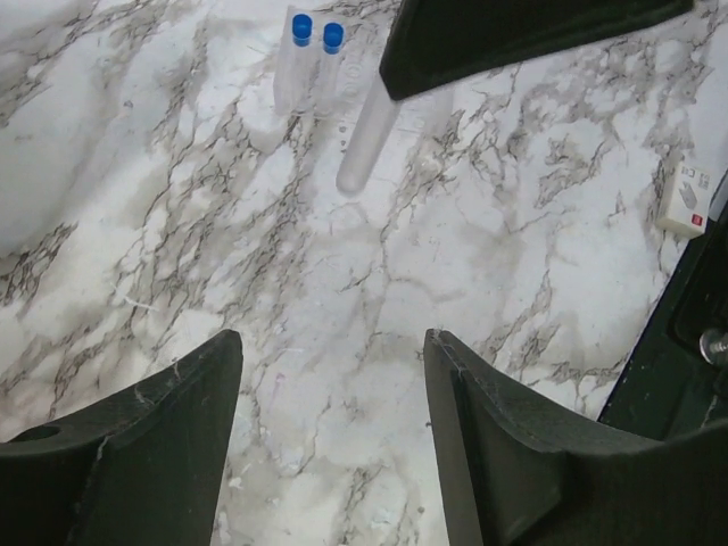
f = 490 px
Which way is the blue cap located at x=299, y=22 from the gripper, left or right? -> Left, I think.
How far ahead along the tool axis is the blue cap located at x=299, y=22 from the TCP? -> About 23.9 centimetres, forward only.
